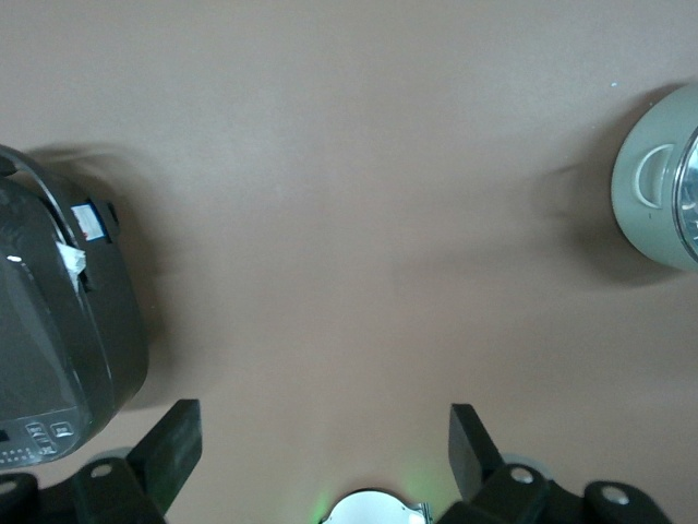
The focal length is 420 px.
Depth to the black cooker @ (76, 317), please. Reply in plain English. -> The camera is separated from the black cooker @ (76, 317) by 0.480 m.
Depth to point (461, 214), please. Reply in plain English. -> The camera is separated from point (461, 214) by 0.604 m.
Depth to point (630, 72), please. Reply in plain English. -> The camera is separated from point (630, 72) by 0.558 m.
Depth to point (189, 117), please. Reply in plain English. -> The camera is separated from point (189, 117) by 0.575 m.
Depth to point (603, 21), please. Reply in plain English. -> The camera is separated from point (603, 21) by 0.544 m.
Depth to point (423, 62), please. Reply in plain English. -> The camera is separated from point (423, 62) by 0.557 m.
